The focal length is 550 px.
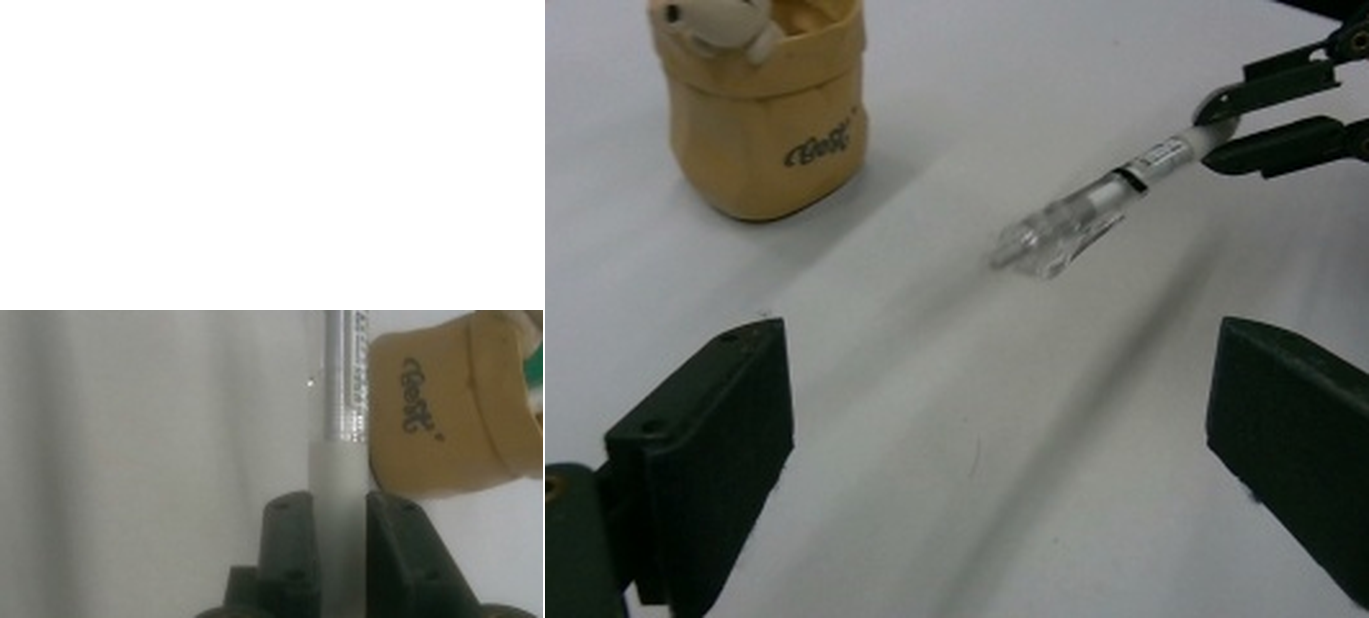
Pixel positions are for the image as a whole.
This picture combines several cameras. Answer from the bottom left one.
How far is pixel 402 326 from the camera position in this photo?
1.051ft

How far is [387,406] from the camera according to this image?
242mm

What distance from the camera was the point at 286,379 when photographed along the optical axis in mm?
228

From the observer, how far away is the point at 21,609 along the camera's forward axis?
13.0cm

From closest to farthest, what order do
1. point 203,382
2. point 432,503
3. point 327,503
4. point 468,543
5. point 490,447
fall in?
point 327,503
point 203,382
point 490,447
point 432,503
point 468,543

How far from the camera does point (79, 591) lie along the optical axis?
0.141 metres

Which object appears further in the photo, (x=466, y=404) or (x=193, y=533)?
(x=466, y=404)

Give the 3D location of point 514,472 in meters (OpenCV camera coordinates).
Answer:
(0.101, 0.004, 0.226)

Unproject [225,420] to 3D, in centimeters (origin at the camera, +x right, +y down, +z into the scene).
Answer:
(-1.6, -1.5, 19.7)

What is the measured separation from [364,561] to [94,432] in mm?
99

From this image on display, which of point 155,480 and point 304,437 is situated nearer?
point 155,480

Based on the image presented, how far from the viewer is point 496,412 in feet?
0.690

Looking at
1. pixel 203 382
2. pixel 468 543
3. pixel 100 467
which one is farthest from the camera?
pixel 468 543

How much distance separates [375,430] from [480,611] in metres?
0.185

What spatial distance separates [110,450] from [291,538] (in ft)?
0.304

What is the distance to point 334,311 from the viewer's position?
3.56 inches

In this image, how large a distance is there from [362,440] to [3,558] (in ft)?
0.302

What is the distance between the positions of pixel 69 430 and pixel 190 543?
0.160 ft

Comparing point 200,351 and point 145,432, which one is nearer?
point 145,432

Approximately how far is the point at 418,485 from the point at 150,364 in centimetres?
13.0

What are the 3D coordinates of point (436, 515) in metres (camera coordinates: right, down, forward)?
(0.088, 0.028, 0.289)

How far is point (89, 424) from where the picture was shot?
15.7 cm

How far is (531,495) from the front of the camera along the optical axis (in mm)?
409
